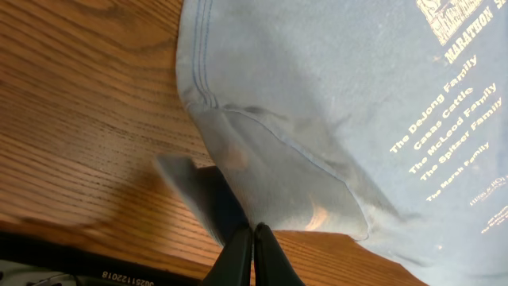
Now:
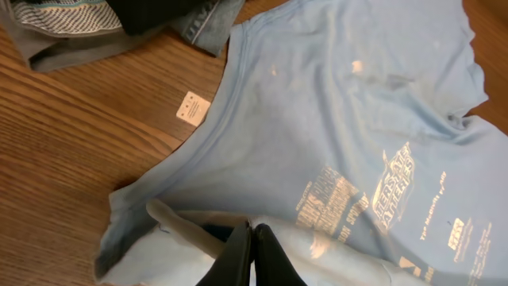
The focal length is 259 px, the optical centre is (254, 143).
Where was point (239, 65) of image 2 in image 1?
out of view
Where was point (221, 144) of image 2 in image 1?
out of view
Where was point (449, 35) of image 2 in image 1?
out of view
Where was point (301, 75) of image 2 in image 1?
out of view
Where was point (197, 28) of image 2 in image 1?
out of view
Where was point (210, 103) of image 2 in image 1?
out of view
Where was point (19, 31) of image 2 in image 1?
out of view
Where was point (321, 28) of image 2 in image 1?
out of view
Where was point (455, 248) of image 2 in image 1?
out of view
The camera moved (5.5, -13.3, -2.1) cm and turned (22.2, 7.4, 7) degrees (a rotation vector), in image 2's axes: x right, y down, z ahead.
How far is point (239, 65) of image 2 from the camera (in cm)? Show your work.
Match in image 1: out of view, so can't triangulate
Estimated depth ≈ 25.1 cm
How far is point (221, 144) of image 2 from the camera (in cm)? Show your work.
Match in image 1: out of view, so can't triangulate
Estimated depth ≈ 24.5 cm
